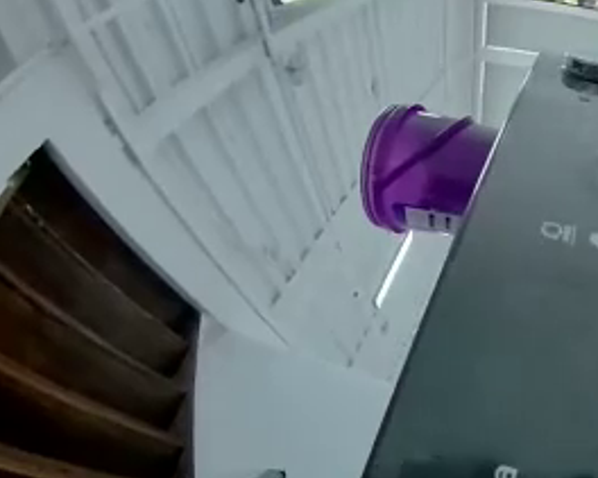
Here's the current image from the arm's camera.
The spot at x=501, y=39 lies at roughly 14.5 ft from the camera.
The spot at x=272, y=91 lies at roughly 8.1 ft from the camera.
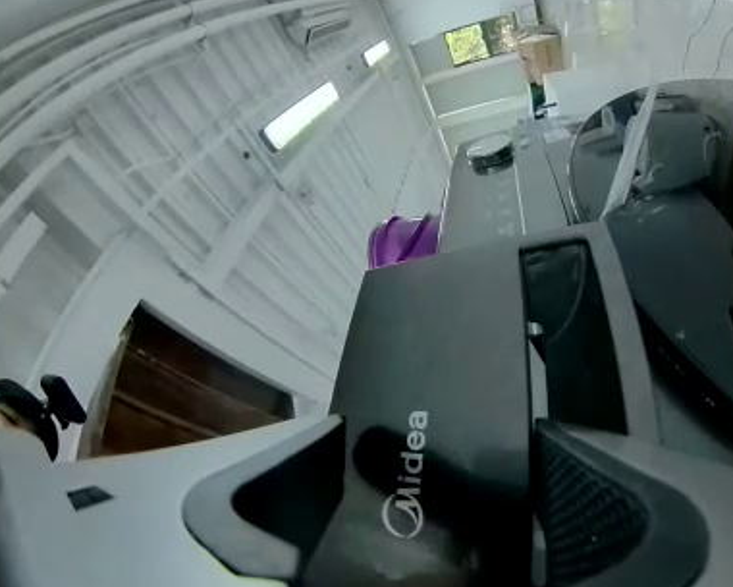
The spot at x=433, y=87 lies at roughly 14.8 ft from the camera.
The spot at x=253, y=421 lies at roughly 5.8 ft from the camera.
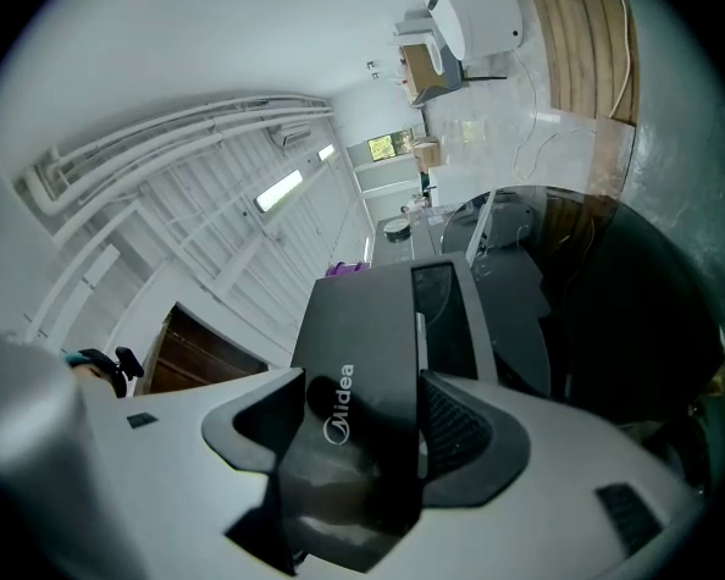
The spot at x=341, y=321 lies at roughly 0.4 ft from the camera.
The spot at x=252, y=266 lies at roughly 6.7 ft from the camera.
